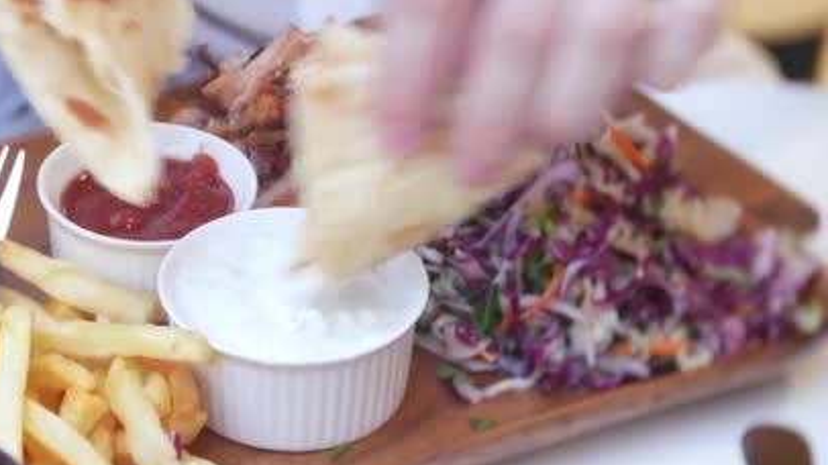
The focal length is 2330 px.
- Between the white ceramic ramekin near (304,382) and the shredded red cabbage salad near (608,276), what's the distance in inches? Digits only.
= 4.9
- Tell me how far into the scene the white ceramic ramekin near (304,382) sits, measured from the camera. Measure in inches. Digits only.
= 27.6
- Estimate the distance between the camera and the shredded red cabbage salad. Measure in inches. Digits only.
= 30.1
